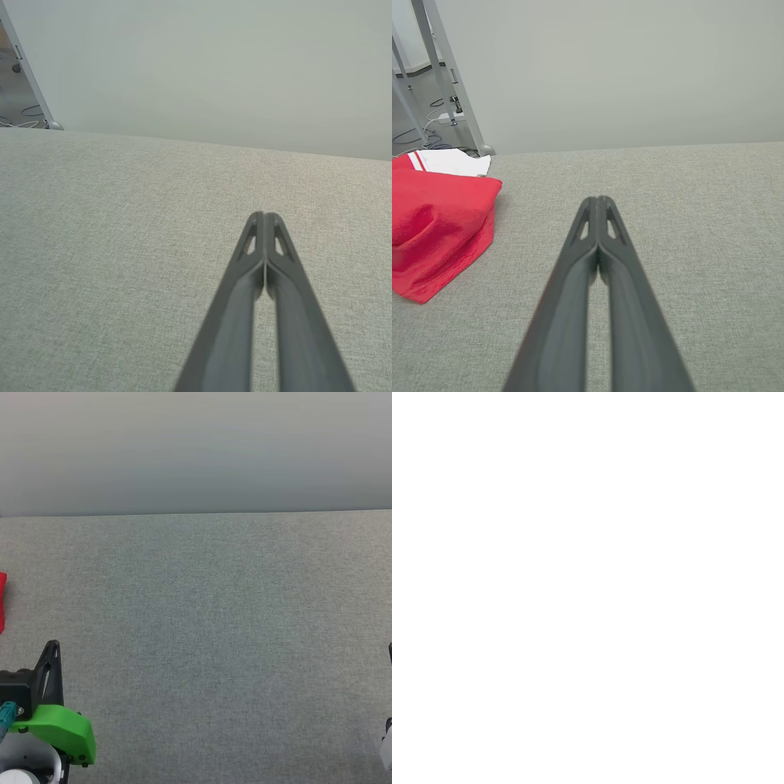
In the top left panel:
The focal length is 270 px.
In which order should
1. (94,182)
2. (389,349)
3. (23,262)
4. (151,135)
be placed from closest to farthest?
(389,349)
(23,262)
(94,182)
(151,135)

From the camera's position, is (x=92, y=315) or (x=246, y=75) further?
(x=246, y=75)

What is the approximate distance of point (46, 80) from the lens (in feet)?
2.681

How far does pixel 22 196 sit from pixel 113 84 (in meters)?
0.459

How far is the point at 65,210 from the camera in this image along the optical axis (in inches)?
13.43

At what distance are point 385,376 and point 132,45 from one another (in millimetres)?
729

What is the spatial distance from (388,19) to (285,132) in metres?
0.293

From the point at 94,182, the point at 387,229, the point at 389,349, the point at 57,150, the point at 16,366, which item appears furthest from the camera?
the point at 57,150

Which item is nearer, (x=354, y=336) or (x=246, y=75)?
(x=354, y=336)

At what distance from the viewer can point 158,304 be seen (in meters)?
0.232

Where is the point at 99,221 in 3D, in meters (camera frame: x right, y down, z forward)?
(-0.102, 0.028, 0.320)

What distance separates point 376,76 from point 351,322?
0.491m

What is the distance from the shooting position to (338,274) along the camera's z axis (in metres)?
0.224

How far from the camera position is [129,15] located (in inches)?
23.79

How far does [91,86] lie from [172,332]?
728mm

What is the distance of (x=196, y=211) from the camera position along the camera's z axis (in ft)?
1.027

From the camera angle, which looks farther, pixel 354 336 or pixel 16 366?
pixel 16 366

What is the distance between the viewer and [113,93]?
75.5 centimetres

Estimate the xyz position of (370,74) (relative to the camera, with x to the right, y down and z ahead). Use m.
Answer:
(0.341, -0.242, 0.464)

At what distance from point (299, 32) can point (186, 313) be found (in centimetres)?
52.6

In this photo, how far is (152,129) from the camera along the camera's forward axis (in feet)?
2.549

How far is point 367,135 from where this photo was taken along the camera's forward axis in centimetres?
53.3

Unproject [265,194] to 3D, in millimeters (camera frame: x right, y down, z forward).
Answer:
(88, -2, 329)
